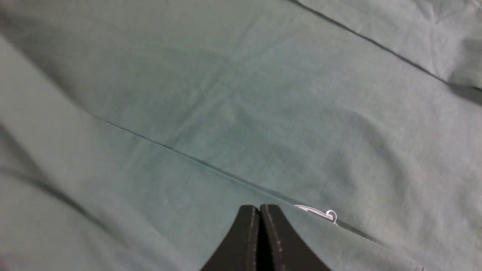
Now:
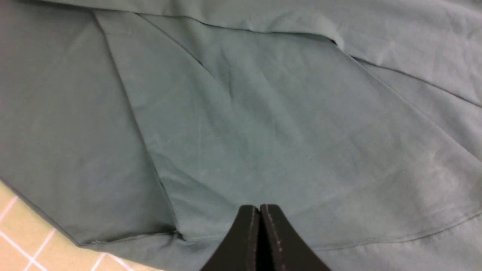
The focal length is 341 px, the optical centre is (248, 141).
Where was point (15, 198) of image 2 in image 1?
out of view
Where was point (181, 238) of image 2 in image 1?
out of view
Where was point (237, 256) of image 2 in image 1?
on the gripper
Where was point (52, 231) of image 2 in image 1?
out of view
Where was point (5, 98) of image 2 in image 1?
out of view
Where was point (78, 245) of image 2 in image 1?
out of view
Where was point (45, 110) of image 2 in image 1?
out of view
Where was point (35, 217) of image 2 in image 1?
out of view
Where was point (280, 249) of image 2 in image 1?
on the gripper
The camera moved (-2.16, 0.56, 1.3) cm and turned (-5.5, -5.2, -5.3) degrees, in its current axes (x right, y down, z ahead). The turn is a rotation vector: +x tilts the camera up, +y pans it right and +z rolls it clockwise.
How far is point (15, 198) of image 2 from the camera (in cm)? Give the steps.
Match in image 1: out of view, so can't triangulate
Depth by eye ≈ 30.7 cm
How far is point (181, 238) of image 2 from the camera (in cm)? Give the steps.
Match in image 1: out of view, so can't triangulate
Depth by eye ≈ 27.6 cm
